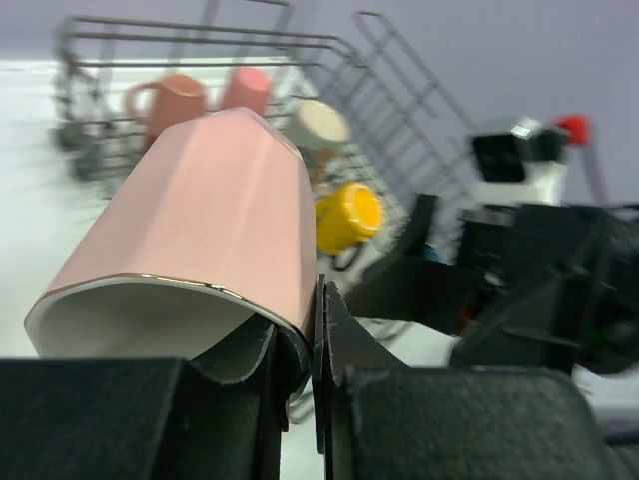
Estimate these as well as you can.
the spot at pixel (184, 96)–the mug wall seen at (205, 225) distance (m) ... 0.394
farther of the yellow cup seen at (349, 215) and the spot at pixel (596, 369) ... yellow cup seen at (349, 215)
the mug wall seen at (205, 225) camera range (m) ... 0.106
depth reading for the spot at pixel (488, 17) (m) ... 0.660
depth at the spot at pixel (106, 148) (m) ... 0.510
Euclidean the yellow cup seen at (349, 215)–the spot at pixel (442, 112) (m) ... 0.382
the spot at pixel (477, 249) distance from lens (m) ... 0.289
